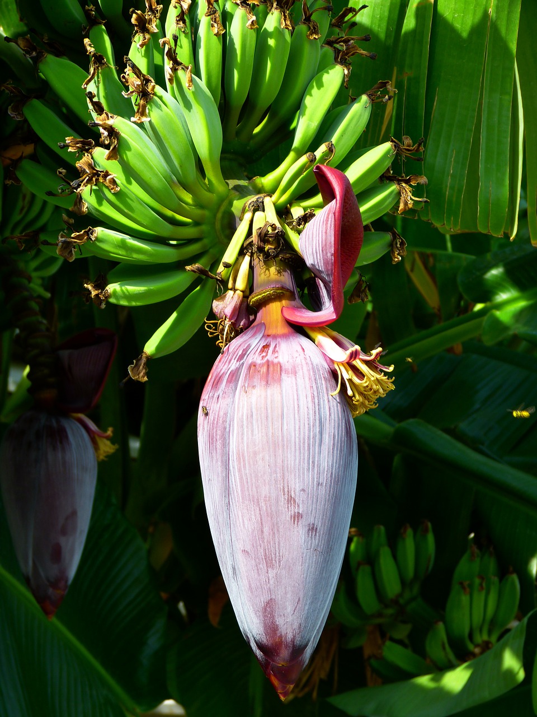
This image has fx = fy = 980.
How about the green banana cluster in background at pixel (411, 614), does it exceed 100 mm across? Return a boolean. true
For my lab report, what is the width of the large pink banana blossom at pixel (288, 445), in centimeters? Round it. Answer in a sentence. The large pink banana blossom at pixel (288, 445) is roughly 11 cm across.
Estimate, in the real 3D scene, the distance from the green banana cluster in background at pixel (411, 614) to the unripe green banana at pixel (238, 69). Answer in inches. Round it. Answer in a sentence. A straight line from the green banana cluster in background at pixel (411, 614) to the unripe green banana at pixel (238, 69) would be 30 in long.
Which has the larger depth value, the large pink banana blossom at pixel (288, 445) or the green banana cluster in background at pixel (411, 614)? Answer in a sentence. Between the large pink banana blossom at pixel (288, 445) and the green banana cluster in background at pixel (411, 614), the greater distance from the camera belongs to the green banana cluster in background.
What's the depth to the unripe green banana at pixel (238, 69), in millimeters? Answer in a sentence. The z-distance from the camera to the unripe green banana at pixel (238, 69) is 809 mm.
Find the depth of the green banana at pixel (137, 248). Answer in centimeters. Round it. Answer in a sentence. The green banana at pixel (137, 248) is at a depth of 77 cm.
